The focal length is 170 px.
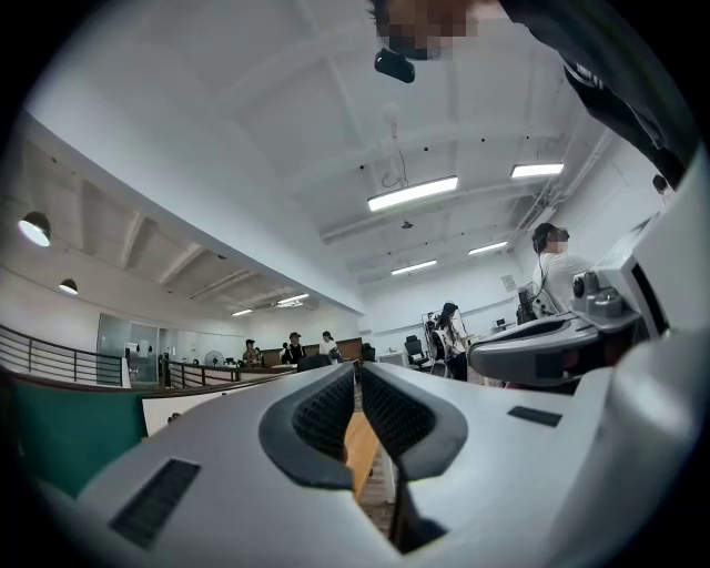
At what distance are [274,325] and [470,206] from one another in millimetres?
6617

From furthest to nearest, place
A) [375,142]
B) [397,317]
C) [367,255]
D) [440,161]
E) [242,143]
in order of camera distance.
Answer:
[397,317]
[367,255]
[440,161]
[375,142]
[242,143]

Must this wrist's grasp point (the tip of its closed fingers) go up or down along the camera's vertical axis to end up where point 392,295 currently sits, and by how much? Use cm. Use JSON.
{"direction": "down", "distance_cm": 35.1}

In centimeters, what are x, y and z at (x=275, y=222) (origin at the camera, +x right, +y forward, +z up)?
(-103.0, 200.7, 78.9)

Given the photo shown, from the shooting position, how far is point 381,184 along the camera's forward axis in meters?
2.544

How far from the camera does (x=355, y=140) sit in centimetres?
183.3

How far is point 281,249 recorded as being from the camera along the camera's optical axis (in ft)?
6.584

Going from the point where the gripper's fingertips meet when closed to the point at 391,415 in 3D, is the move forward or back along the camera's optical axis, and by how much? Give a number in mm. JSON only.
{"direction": "back", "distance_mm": 38}

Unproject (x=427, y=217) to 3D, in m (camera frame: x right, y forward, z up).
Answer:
(1.560, 3.304, 1.390)

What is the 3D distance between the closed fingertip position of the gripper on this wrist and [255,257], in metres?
1.771

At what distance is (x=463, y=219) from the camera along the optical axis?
134.68 inches

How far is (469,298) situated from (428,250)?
202.0 cm

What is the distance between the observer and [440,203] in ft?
9.435

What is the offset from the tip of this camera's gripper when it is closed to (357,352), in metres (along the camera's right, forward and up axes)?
(0.087, 4.939, -2.133)

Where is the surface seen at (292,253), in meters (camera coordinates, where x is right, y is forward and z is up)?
(-0.858, 2.215, 0.404)

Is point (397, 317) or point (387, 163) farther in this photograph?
point (397, 317)

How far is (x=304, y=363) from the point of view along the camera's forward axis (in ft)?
4.921

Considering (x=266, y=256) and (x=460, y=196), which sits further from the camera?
(x=460, y=196)

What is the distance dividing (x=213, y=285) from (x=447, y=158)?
6.430m

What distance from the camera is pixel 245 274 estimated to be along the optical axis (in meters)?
3.945

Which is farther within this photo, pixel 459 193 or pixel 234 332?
pixel 234 332

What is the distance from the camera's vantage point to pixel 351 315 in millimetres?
5282

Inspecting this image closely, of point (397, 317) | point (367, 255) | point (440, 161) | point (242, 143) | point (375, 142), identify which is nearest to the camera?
point (242, 143)

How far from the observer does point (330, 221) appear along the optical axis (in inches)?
123.89

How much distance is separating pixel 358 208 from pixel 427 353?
4243 millimetres

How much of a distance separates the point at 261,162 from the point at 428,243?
4.037m

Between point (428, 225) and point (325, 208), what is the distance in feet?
7.586
